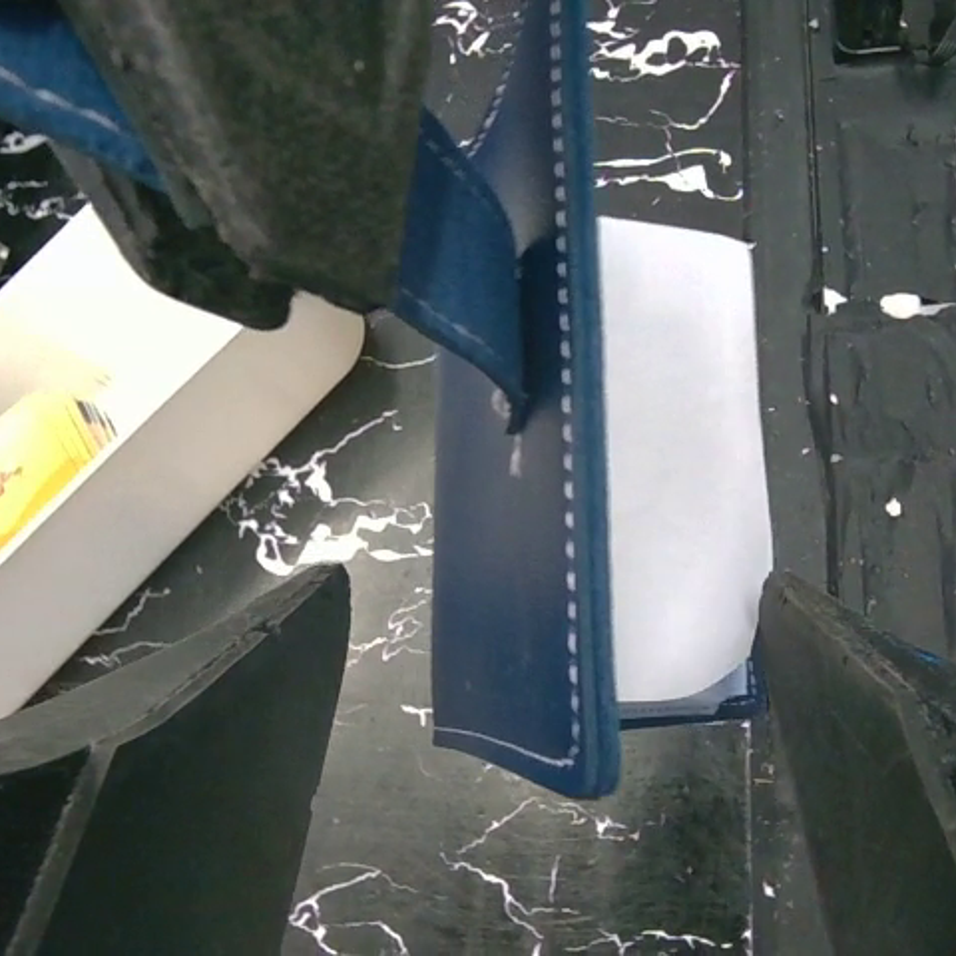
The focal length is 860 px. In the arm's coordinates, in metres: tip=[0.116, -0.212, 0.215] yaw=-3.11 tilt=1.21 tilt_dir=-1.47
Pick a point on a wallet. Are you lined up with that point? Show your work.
Wallet: pixel (580, 309)
Spot straight below the gripper: (548, 588)
Gap right in the picture: about 0.015 m
Gap up in the picture: about 0.017 m
Picture right, in the arm's axes = (cos(yaw), sin(yaw)) = (cos(-3.11), sin(-3.11)) = (-1.000, -0.032)
Picture up, in the arm's axes = (-sin(yaw), cos(yaw)) = (0.032, -1.000)
Move = gap right * picture right + gap up * picture up = 0.015 * (-1.000, -0.032) + 0.017 * (0.032, -1.000) = (-0.014, -0.017) m
New position = tip + move = (0.116, -0.212) + (-0.014, -0.017) = (0.102, -0.229) m
Distance to move = sqrt((-0.014)^2 + (-0.017)^2) = 0.022 m
Lined up (within 0.02 m)? 0.022 >= 0.02, so no
